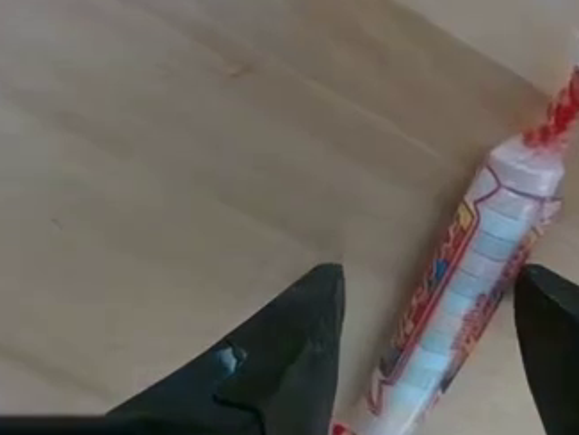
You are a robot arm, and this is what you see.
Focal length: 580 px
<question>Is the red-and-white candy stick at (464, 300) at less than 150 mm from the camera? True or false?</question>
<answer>True.</answer>
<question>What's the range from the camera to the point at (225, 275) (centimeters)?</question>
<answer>10.9 cm.</answer>
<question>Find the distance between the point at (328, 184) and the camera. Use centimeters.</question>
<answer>10.1 cm.</answer>
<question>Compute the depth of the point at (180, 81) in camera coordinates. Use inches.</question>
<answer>3.7 in.</answer>
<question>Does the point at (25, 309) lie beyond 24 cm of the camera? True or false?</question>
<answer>False.</answer>
